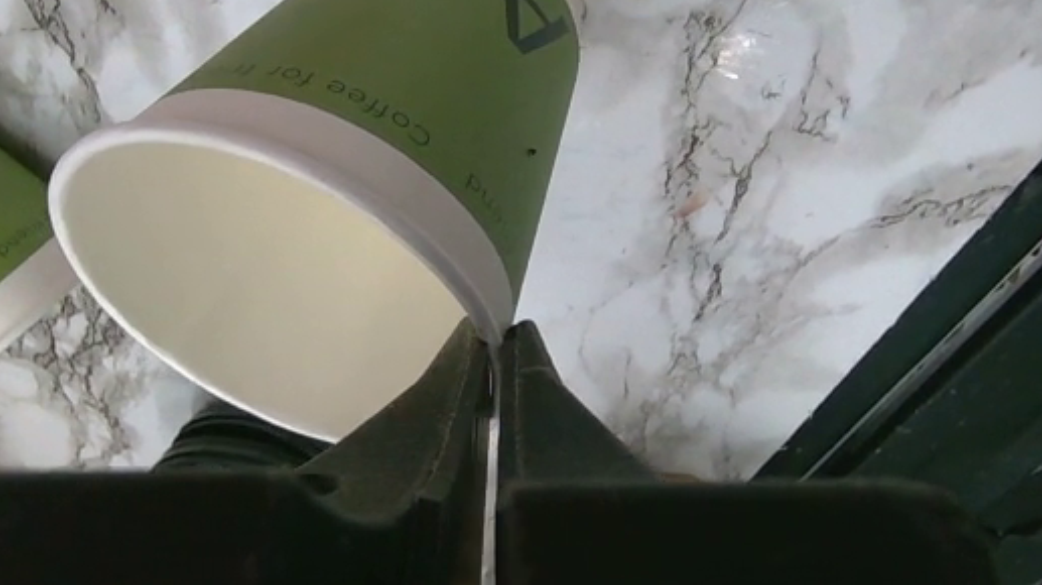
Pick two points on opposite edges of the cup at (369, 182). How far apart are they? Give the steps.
Physical size ~ 11.6 cm
Edges: (145, 343), (575, 36)
Apparent size = sqrt((575 - 145)**2 + (343 - 36)**2) = 528 px
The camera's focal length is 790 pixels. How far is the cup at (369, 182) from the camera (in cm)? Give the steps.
Depth = focal length * physical size / apparent size = 790 * 11.6 / 528 = 17.4 cm
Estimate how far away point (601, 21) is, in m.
0.23
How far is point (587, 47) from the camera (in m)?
0.23
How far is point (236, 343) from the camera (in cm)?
17.0
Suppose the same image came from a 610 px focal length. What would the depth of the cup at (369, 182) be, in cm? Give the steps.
Depth = focal length * physical size / apparent size = 610 * 11.6 / 528 = 13.4 cm
